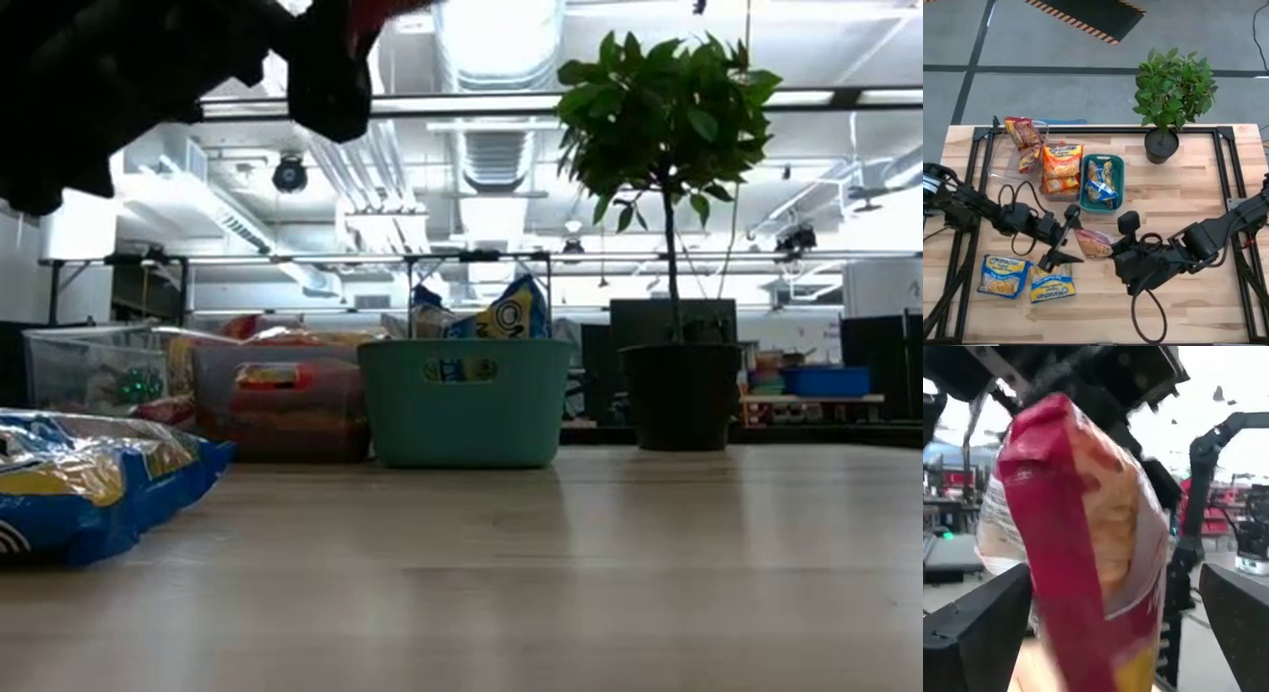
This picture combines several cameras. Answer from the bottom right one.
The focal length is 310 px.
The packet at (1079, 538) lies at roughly 3.5 inches from the camera.
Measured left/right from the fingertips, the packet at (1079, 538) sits 0.5 inches left.
